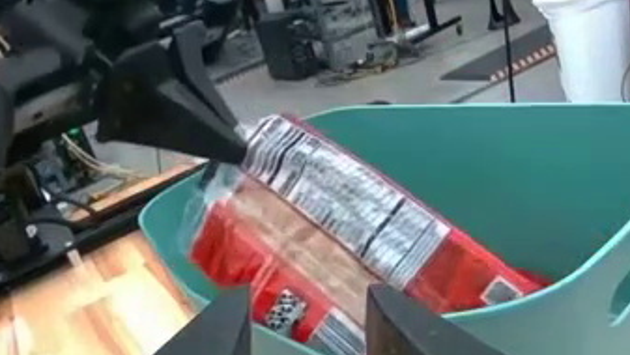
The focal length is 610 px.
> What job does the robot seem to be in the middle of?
Handling packaged food at a tub
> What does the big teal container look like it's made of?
It looks like it's made of smooth plastic.
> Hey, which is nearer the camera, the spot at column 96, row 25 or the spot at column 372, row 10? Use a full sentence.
Checking the spot at column 96, row 25 against the spot at column 372, row 10, the one with less depth is the spot at column 96, row 25.
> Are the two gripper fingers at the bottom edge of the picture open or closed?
Open
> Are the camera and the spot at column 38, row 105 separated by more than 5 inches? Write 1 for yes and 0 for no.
1
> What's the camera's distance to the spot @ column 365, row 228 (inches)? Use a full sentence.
The camera sees the spot @ column 365, row 228 at a depth of 10.8 inches.
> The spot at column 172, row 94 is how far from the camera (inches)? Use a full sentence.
The depth at the spot at column 172, row 94 is 12.1 inches.
